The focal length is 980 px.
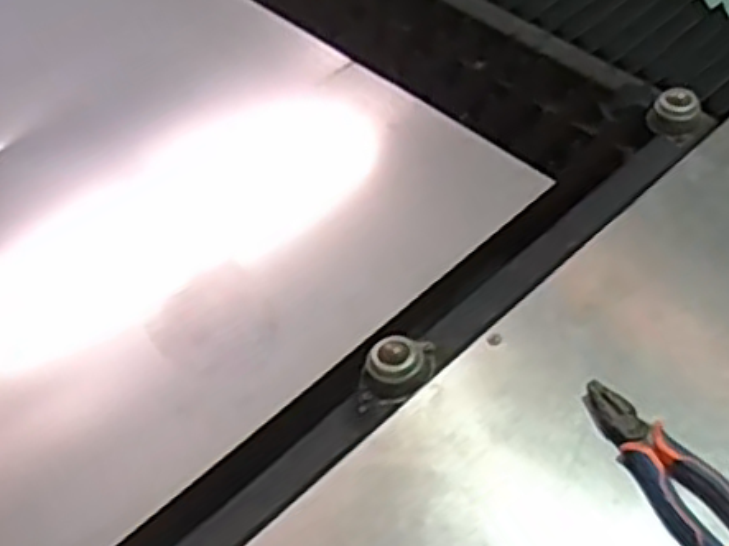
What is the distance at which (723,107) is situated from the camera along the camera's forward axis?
99.8 cm

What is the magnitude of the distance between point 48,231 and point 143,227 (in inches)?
3.48

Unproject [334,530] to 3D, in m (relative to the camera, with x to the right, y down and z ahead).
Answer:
(-0.020, 0.193, 0.751)

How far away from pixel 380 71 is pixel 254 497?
491mm

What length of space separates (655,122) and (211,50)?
49.2 centimetres

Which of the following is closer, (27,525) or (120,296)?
(27,525)

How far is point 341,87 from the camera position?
3.522 feet

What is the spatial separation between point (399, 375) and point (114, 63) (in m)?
0.513

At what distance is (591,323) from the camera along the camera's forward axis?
2.759 ft

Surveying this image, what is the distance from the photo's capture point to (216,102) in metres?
1.090

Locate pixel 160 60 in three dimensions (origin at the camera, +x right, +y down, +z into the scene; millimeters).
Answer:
(-216, -231, 1123)

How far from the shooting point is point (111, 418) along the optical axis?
835mm

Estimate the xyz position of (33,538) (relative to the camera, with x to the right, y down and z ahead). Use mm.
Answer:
(-246, 202, 801)

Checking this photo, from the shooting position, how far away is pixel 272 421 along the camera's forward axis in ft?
2.788

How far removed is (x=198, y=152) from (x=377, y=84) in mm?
198

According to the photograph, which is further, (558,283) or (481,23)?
(481,23)

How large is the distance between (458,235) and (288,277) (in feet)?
0.527

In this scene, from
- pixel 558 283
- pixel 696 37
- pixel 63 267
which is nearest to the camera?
pixel 558 283

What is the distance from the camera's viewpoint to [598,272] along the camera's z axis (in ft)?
2.831

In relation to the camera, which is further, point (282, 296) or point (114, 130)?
point (114, 130)

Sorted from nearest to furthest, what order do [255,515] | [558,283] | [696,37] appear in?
1. [255,515]
2. [558,283]
3. [696,37]

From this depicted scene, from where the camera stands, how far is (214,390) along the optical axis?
849mm

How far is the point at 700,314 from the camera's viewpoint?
2.733 ft
